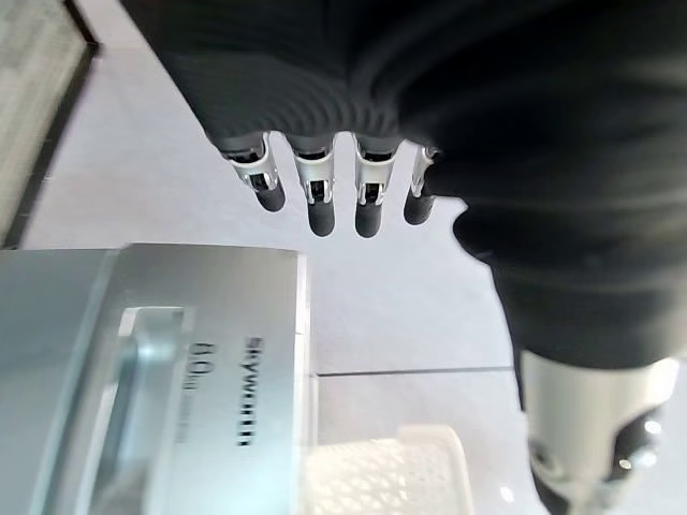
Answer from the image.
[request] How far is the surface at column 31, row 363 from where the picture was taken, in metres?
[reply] 0.202 metres.
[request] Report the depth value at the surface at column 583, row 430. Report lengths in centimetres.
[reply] 7.0 centimetres.
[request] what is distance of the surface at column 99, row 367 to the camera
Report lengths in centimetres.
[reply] 20.3 centimetres.
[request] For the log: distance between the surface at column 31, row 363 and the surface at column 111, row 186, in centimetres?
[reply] 72.3 centimetres.
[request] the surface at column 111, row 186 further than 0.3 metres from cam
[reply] Yes.
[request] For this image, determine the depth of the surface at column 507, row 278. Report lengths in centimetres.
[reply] 6.5 centimetres.
